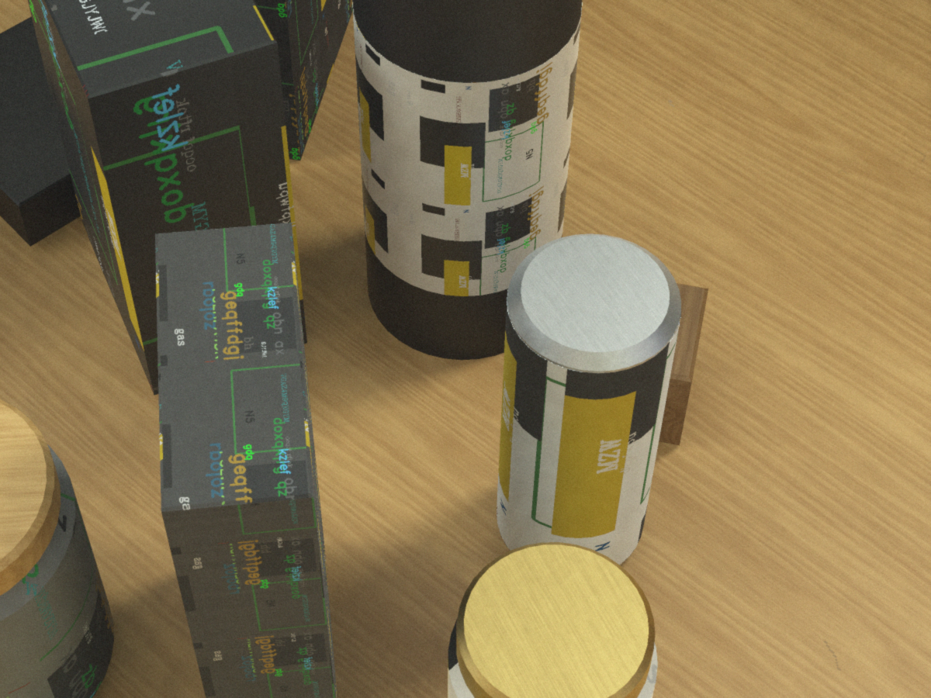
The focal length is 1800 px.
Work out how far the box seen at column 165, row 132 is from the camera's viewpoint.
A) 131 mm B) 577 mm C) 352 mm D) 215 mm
B) 577 mm
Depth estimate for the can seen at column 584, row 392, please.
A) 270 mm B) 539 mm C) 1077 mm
B) 539 mm
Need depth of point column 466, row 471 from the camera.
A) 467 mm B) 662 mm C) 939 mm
B) 662 mm
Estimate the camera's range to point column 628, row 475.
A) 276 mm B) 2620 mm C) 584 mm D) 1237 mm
C) 584 mm
